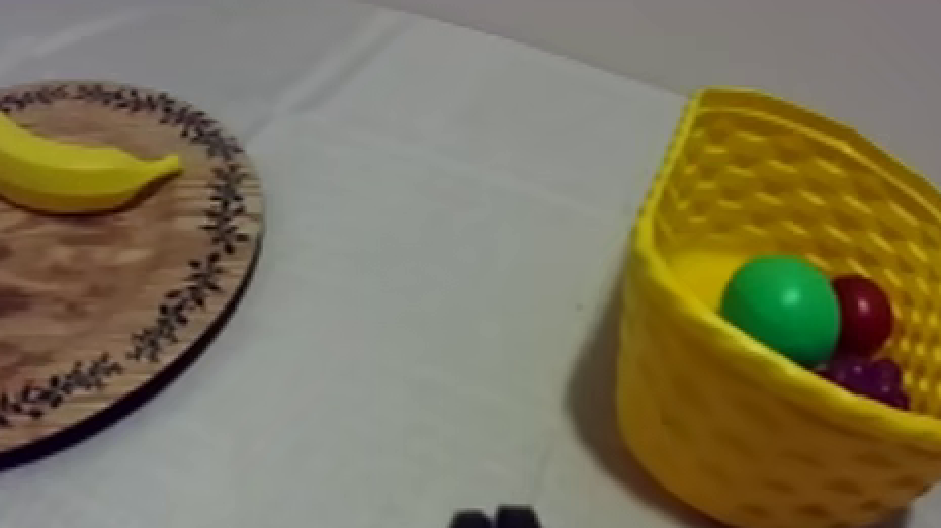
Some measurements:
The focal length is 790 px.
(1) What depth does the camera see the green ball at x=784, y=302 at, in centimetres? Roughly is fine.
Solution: 37 cm.
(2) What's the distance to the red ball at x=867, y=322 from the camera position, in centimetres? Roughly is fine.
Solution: 40 cm.
